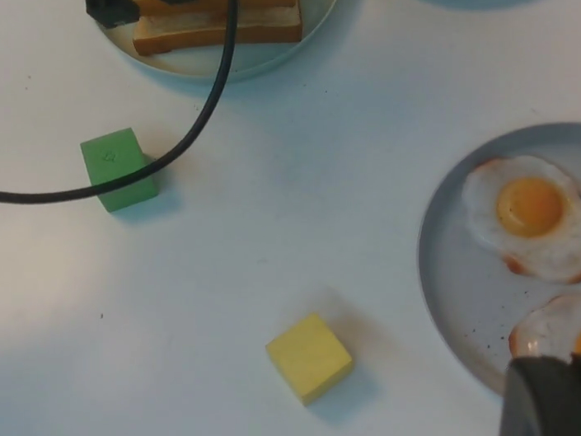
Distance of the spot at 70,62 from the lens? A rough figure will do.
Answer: 0.53 meters.
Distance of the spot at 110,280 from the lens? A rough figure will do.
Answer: 0.46 meters.
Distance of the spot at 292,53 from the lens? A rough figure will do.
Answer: 0.51 meters.
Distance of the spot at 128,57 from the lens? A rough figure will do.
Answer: 0.53 meters.
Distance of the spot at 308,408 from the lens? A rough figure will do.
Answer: 0.43 meters.
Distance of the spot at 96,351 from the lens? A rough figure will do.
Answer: 0.45 meters.
